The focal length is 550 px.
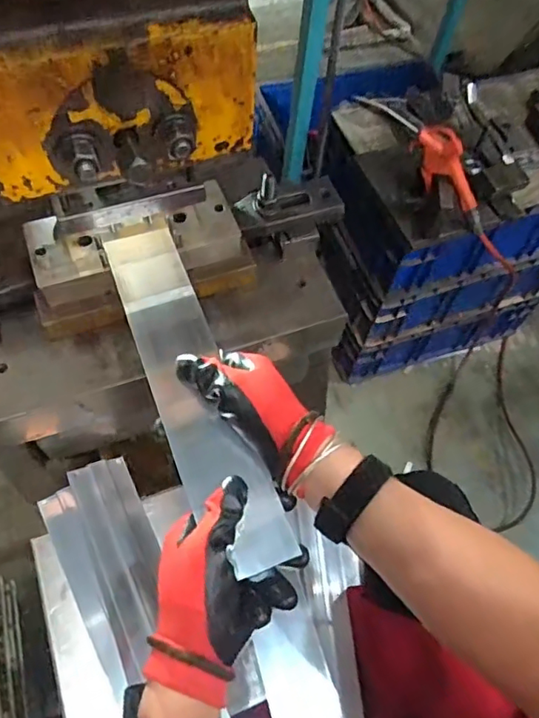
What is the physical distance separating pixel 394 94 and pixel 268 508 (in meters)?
0.824

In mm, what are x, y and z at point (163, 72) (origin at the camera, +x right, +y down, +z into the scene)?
(-60, -163, 315)

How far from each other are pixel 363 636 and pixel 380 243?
0.613 metres

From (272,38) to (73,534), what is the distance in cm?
170.5

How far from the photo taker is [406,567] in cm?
36.5

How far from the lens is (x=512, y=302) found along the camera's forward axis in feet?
4.006

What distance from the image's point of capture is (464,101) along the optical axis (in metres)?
0.958

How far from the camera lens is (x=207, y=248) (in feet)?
1.759

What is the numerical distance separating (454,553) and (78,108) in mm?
351

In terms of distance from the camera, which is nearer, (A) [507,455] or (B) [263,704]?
(B) [263,704]

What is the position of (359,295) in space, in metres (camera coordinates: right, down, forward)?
(0.176, -0.124, 1.084)

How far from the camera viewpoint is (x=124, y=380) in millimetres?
512

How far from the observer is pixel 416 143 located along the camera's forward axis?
0.747 metres

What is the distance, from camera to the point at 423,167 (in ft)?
2.499

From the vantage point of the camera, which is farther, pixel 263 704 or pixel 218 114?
pixel 263 704

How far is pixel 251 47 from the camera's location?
0.321 m

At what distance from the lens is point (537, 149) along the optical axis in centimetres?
95.2

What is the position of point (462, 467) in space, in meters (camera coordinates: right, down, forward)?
(0.425, 0.239, 1.222)

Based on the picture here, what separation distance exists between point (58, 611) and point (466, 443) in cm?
96.5

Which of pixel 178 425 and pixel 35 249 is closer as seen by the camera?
pixel 178 425

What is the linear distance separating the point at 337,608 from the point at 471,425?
0.826 metres

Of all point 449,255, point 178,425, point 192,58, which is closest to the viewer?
point 192,58

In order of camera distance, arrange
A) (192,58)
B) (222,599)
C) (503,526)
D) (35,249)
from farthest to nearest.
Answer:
(503,526)
(35,249)
(222,599)
(192,58)
